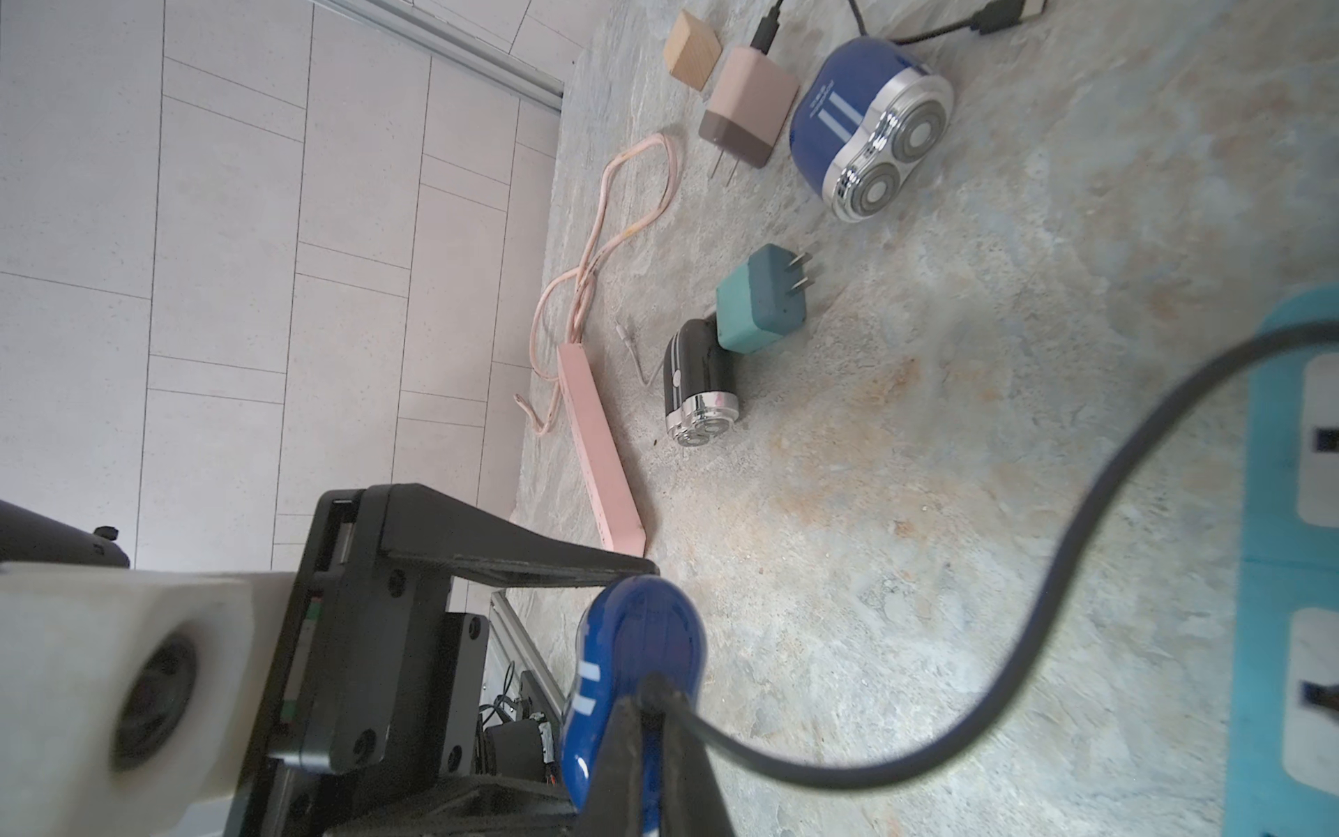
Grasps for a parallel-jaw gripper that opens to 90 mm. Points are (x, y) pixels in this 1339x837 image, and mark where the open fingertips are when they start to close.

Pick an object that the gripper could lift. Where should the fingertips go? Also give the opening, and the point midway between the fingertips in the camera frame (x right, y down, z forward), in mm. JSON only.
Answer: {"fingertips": [[733, 190], [794, 36]], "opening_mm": 77, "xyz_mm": [67, -181, 279]}

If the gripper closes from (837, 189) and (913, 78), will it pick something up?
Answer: No

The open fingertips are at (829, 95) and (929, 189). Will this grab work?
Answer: Yes

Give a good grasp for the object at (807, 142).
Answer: [[816, 220], [944, 33]]

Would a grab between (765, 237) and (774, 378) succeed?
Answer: Yes

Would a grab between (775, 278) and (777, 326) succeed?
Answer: No

